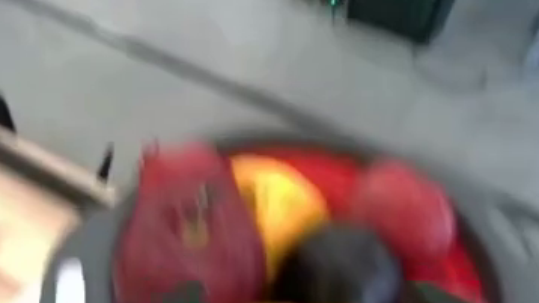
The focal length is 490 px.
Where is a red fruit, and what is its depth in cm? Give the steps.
Pixel: (401, 205)
Opposite edges: (361, 177), (449, 245)
Span in pixels = √((449 − 361)² + (245 − 177)²) = 111 px
Physical span ≈ 5.6 cm
Depth = focal length × physical span / span in pixels = 490 × 5.6 / 111 = 24.7 cm
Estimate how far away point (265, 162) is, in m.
0.29
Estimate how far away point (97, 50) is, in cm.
220.9
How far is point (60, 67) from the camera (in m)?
2.09
